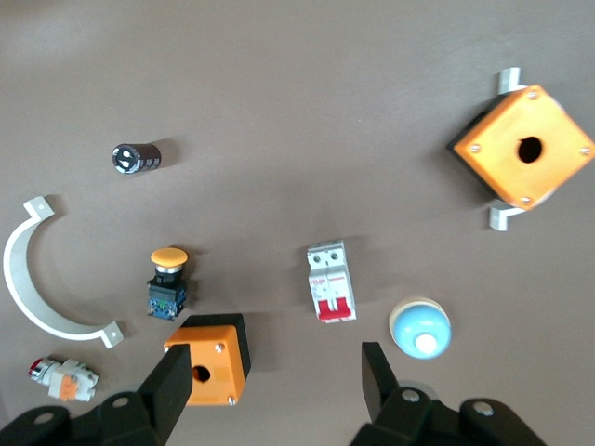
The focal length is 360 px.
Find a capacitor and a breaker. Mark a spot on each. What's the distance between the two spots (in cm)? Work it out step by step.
Capacitor: at (131, 158), depth ≈ 35.7 cm
Breaker: at (329, 271), depth ≈ 34.7 cm
Difference in the image plane ≈ 22.6 cm
Depth difference = 35.7 − 34.7 = 1.0 cm
Straight-line distance = √(difference in the image plane² + depth difference²) = √(22.6² + 1.0²) = 22.6 cm
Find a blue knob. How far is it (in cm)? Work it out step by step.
Position in the image: (418, 322)
Edge pixels: (411, 301), (430, 357)
Span in the image = √((430 − 411)² + (357 − 301)²) = 59 px
True span ≈ 6.0 cm
Distance from the camera = focal length × true span ÷ span in the image = 360 × 6.0 ÷ 59 = 36.6 cm
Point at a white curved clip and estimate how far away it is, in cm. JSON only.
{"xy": [32, 304], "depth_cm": 46.0}
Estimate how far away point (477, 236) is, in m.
0.38
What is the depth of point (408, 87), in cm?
35.4
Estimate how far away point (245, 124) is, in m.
0.38
